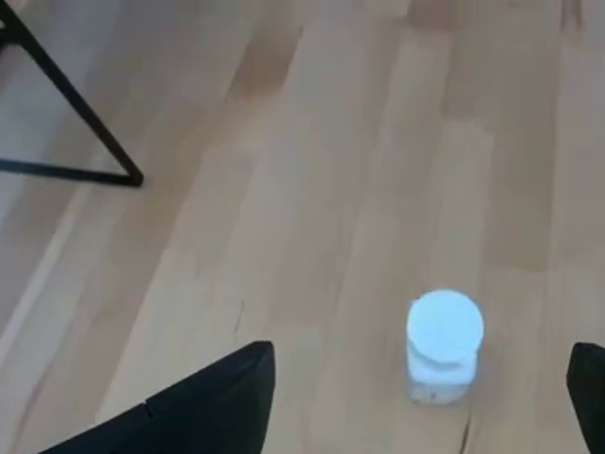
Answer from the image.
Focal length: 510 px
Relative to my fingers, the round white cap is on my right.
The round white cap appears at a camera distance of 26 centimeters.
